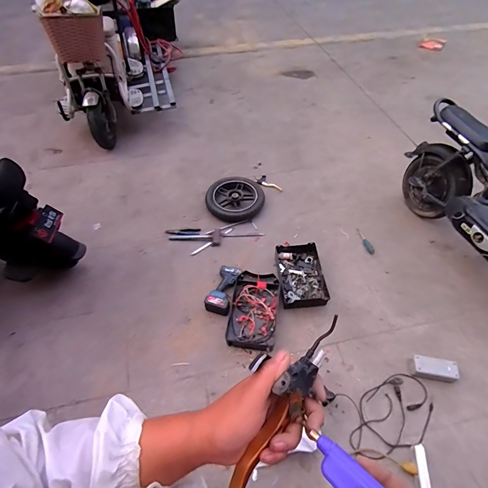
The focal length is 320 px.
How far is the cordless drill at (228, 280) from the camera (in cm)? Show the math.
Opposite edges: (229, 266), (214, 313)
True size ≈ 23.3 cm
Apparent size = √((229 − 214)² + (313 − 266)²) = 49 px
Distance = focal length × true size / apparent size = 320 × 23.3 / 49 = 152.2 cm
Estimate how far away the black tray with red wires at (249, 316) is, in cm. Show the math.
Opposite edges: (255, 273), (247, 349)
True size ≈ 34.6 cm
Apparent size = √((255 − 247)² + (349 − 273)²) = 76 px
Distance = focal length × true size / apparent size = 320 × 34.6 / 76 = 145.7 cm
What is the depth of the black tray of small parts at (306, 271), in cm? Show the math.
Opposite edges: (298, 244), (308, 307)
True size ≈ 31.1 cm
Apparent size = √((308 − 298)² + (307 − 244)²) = 64 px
Distance = focal length × true size / apparent size = 320 × 31.1 / 64 = 155.5 cm
